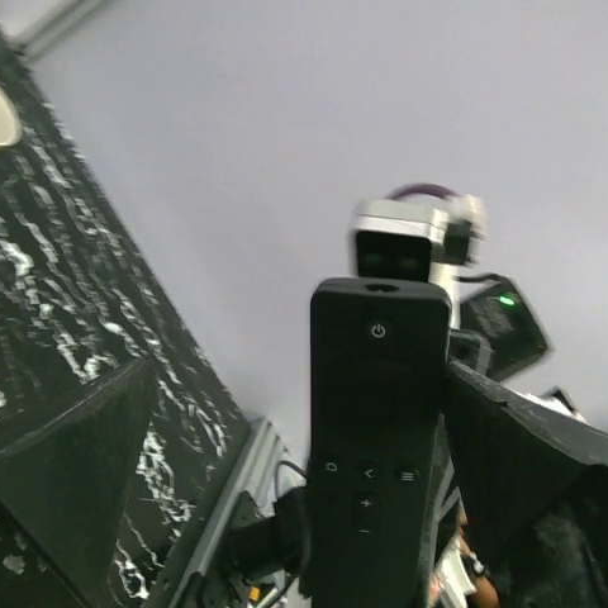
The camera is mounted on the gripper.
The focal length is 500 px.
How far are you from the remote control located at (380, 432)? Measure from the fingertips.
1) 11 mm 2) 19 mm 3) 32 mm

3

